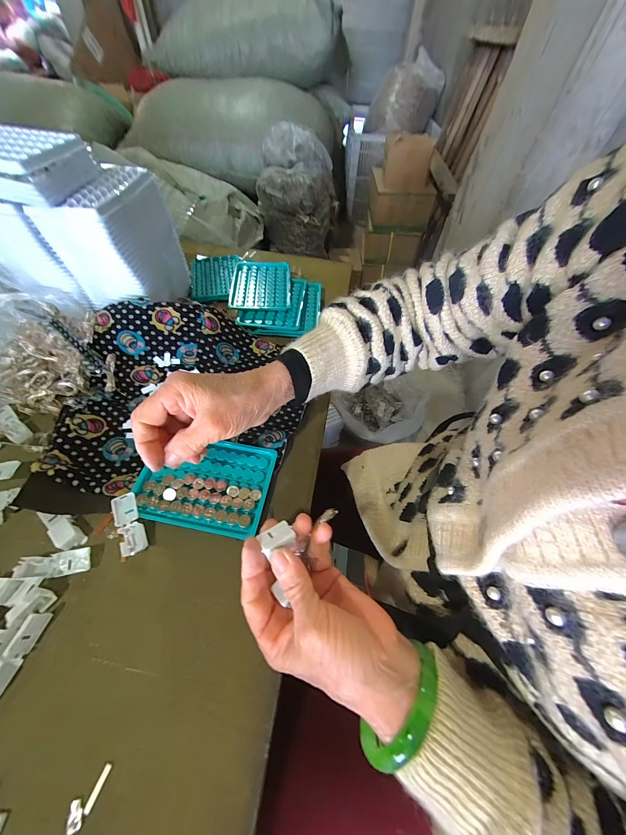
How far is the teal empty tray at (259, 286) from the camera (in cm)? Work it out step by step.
Edges: (230, 286), (290, 286)
Real size ≈ 10.0 cm
Size in the image = 290 - 230 = 60 px
Focal length ≈ 280 px
Depth = focal length · real size / size in the image = 280 · 10.0 / 60 = 46.7 cm
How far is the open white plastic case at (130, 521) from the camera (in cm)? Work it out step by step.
Edges: (122, 494), (135, 555)
Real size ≈ 5.8 cm
Size in the image = √((135 - 122)² + (555 - 494)²) = 62 px
Depth = focal length · real size / size in the image = 280 · 5.8 / 62 = 26.2 cm
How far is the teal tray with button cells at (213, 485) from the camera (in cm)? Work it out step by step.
Edges: (141, 469), (267, 496)
Real size ≈ 13.4 cm
Size in the image = √((267 - 141)² + (496 - 469)²) = 129 px
Depth = focal length · real size / size in the image = 280 · 13.4 / 129 = 29.1 cm
